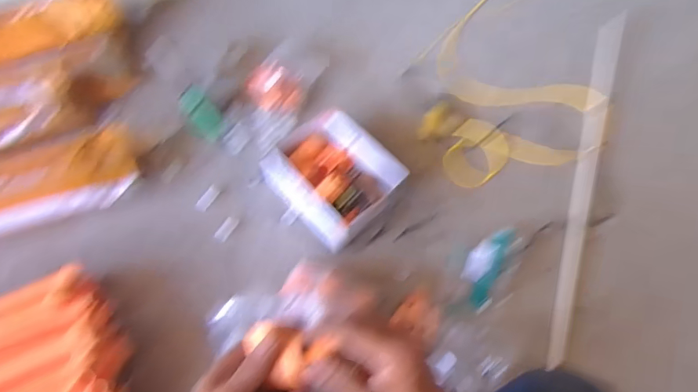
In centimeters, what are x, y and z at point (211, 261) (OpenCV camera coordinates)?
(-32.8, 15.6, 108.8)

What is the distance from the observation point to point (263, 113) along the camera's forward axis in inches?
47.82

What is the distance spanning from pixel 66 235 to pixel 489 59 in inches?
47.90

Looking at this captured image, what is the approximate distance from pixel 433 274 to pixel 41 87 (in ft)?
3.599

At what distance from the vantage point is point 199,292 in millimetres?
1061

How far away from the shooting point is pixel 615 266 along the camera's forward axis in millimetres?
1003

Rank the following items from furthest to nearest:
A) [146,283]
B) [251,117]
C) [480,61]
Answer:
[480,61], [251,117], [146,283]

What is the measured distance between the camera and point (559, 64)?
4.532 feet

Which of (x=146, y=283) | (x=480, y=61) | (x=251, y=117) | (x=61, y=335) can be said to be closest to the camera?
(x=61, y=335)

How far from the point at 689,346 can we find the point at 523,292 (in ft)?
1.029

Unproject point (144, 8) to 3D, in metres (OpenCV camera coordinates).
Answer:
(-0.603, -0.555, 1.348)

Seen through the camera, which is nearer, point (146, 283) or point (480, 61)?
point (146, 283)

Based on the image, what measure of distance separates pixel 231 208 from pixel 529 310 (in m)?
0.742

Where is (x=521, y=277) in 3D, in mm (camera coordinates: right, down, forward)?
(379, 179, 999)

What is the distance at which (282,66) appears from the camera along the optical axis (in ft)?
3.958

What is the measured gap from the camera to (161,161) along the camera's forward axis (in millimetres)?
1147

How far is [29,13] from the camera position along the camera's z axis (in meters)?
1.311

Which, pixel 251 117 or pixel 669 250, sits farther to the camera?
pixel 251 117

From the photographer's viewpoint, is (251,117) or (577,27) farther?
(577,27)

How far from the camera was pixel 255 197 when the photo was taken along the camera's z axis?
3.696 feet

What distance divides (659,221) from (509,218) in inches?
12.46

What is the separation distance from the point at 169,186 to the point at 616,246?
1.062 m

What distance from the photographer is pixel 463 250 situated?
103.6cm
